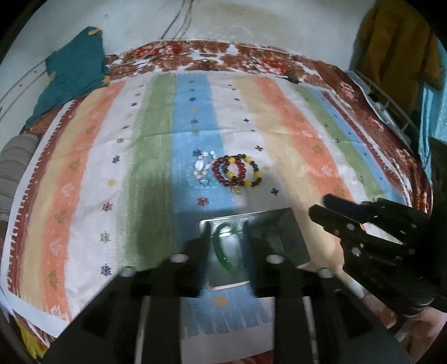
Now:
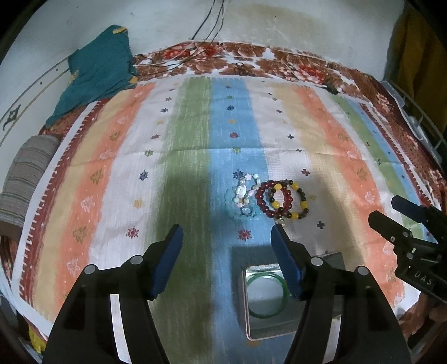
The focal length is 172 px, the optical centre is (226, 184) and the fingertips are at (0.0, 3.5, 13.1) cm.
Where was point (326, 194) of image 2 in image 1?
[279, 165]
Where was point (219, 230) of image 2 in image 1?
[180, 199]
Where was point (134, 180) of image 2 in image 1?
[107, 164]
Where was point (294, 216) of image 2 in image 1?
[248, 183]
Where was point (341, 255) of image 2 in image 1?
[292, 212]
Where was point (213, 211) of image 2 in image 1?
[175, 184]
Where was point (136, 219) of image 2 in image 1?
[109, 196]
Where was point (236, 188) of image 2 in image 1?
[195, 163]
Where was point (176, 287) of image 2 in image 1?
[144, 249]
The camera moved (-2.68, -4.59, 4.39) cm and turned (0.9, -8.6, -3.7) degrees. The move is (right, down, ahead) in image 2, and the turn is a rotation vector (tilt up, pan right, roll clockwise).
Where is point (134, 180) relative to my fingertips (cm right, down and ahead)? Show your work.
In image 1: (107, 164)
Lens distortion: too large to triangulate
Depth: about 30.4 cm
Right of the camera: about -18.2 cm
Down from the camera: about -0.9 cm
Offset = (right, down, depth) - fingertips = (-18.2, -0.9, 30.4) - (0.0, 3.5, 13.1) = (-18.2, -4.4, 17.3) cm
Between the fingers? no
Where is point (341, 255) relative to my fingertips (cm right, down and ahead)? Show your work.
In image 1: (292, 212)
Lens distortion: too large to triangulate
Depth: about 18.1 cm
Right of the camera: about 15.6 cm
Down from the camera: about 9.6 cm
Offset = (right, down, depth) - fingertips = (15.6, 9.6, 18.1) - (0.0, 3.5, 13.1) = (15.6, 6.1, 5.0) cm
Between the fingers? no
